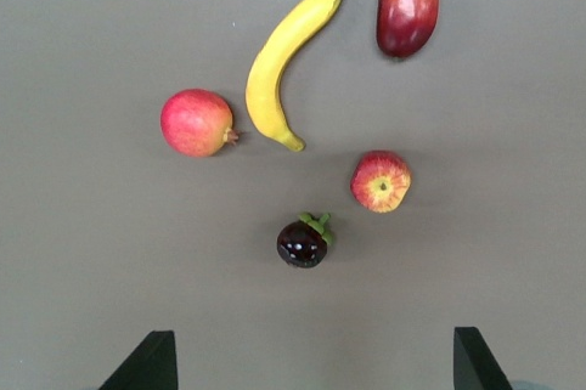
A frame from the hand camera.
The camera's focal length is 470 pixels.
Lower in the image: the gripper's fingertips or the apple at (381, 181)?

The gripper's fingertips are lower in the image.

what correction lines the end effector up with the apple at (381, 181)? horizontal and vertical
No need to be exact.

Just 47 millimeters right and 9 millimeters up.

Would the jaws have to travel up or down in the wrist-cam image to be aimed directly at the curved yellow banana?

It has to go up to point at the curved yellow banana.

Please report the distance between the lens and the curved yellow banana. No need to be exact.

The depth is 508 millimeters.

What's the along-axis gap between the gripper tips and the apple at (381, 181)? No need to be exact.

It's 364 millimeters.

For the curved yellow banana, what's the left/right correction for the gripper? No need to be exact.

31 millimeters left or so.

